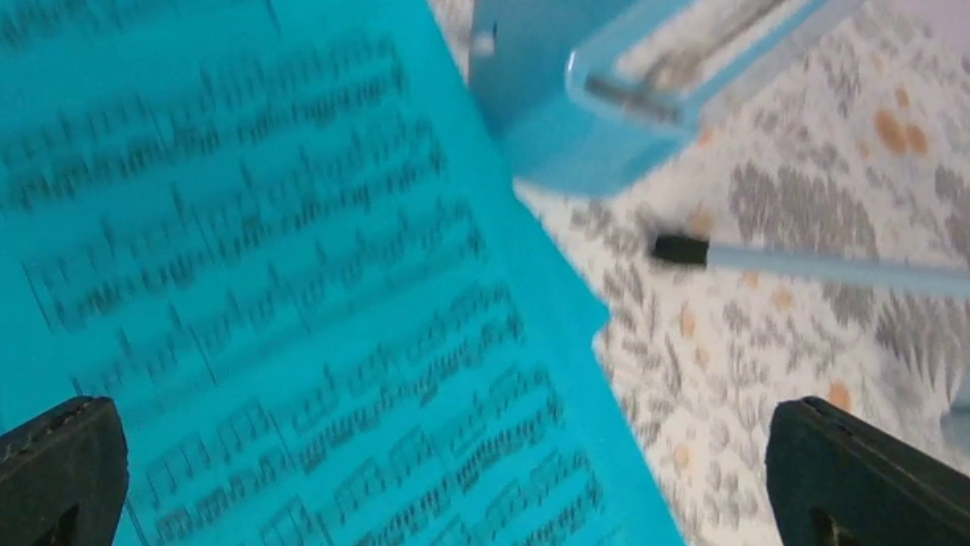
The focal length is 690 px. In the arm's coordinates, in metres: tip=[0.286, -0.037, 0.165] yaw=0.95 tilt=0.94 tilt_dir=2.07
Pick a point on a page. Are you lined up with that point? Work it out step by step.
Page: pixel (223, 215)
Spot straight below the gripper: (195, 449)
Error right in the image ≈ 0.001 m
Error up in the image ≈ 0.082 m
Image right, in the arm's axes = (cos(yaw), sin(yaw)) = (cos(0.95), sin(0.95)) = (0.582, 0.813)
Image up, in the arm's axes = (-sin(yaw), cos(yaw)) = (-0.813, 0.582)
Move = error right * image right + error up * image up = 0.001 * (0.582, 0.813) + 0.082 * (-0.813, 0.582) = (-0.066, 0.049) m
New position = tip + move = (0.286, -0.037) + (-0.066, 0.049) = (0.220, 0.012) m
Length of the move = sqrt((-0.066)^2 + 0.049^2) = 0.082 m
Lined up (within 0.02 m)? 0.082 >= 0.02, so no
